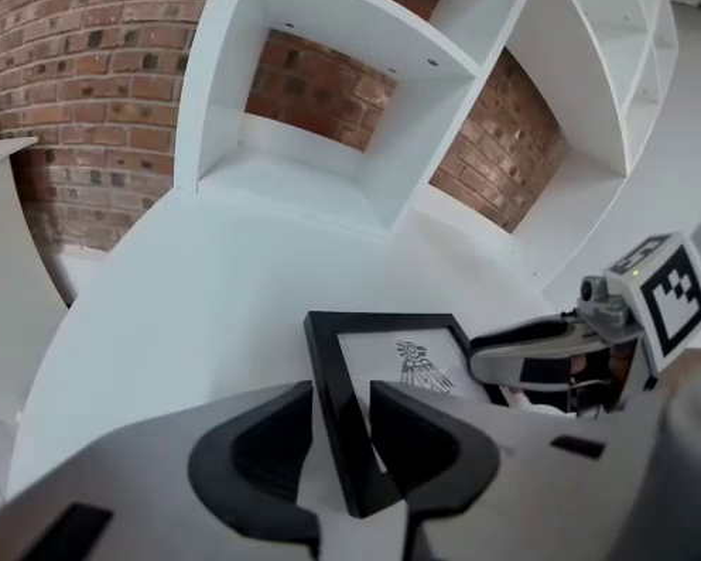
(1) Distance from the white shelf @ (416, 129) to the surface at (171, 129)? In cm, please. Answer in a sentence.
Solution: The distance from the surface at (171, 129) to the white shelf @ (416, 129) is 52.0 centimetres.
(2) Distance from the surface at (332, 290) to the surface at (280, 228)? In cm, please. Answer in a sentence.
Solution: The distance from the surface at (280, 228) to the surface at (332, 290) is 9.5 centimetres.
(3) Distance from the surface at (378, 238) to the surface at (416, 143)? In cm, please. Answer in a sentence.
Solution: The distance from the surface at (416, 143) to the surface at (378, 238) is 14.8 centimetres.
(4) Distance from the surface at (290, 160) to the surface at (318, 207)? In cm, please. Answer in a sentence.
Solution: The distance from the surface at (318, 207) to the surface at (290, 160) is 19.2 centimetres.
